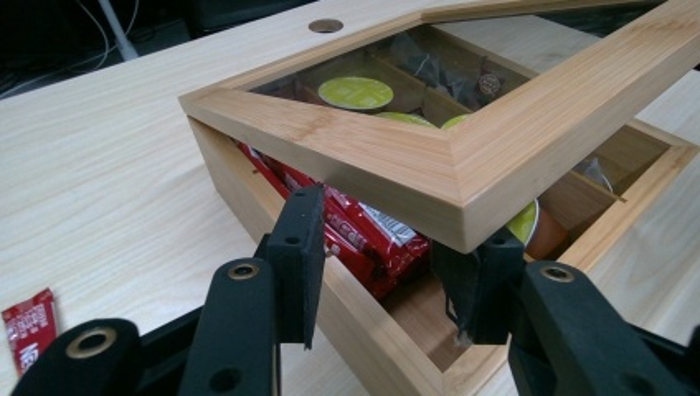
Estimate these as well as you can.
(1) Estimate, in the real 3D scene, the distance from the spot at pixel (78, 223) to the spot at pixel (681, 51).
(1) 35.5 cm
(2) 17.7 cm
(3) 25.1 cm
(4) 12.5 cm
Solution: 1
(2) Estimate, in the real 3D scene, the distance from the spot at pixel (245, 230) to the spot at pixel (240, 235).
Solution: 0.5 cm.
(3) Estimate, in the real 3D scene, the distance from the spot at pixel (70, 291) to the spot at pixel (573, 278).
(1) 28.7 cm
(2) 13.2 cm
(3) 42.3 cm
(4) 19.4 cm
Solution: 1
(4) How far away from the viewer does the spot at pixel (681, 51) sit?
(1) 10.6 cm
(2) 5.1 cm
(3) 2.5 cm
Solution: 1
